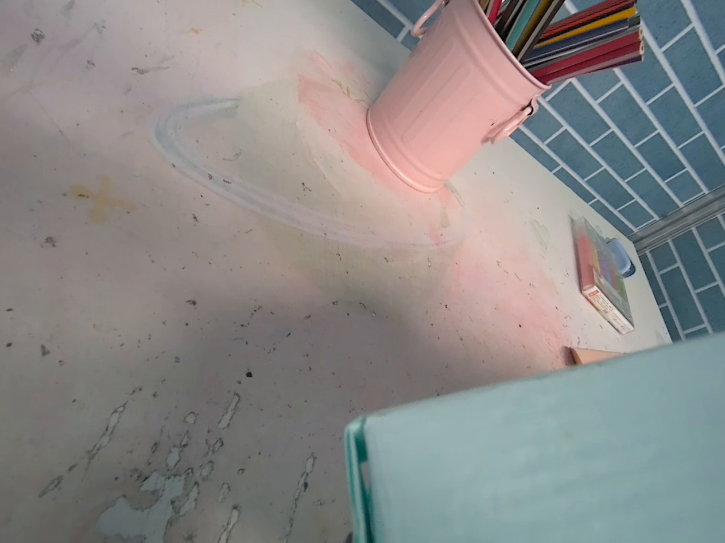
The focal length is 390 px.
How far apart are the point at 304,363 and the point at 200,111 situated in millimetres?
155

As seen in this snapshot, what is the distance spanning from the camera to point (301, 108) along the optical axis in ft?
1.015

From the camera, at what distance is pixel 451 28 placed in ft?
0.943

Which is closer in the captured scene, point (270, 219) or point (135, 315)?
point (135, 315)

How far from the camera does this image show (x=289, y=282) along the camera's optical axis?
226 millimetres

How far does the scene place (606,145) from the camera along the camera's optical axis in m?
0.646

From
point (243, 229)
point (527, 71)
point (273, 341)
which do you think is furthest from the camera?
point (527, 71)

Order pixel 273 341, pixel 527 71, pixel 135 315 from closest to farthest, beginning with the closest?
1. pixel 135 315
2. pixel 273 341
3. pixel 527 71

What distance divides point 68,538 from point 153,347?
0.226 ft

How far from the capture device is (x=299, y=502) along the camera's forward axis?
0.170 meters

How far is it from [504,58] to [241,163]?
0.184 meters

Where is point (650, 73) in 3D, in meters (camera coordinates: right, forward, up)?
(0.397, 0.554, 0.250)

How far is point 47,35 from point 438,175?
26.0 centimetres

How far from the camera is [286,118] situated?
293 mm

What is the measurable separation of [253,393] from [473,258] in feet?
0.816

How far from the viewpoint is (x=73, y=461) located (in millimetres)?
134

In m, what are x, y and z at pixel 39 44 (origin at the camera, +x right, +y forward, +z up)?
(-0.155, 0.208, 0.101)

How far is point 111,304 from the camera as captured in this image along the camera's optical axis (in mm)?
167

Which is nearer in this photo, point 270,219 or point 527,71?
point 270,219

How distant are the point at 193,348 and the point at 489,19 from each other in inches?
10.25

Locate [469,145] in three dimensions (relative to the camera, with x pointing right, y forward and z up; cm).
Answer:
(8.7, 32.5, 9.3)

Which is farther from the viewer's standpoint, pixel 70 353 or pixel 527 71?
pixel 527 71

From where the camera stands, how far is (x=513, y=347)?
338 mm
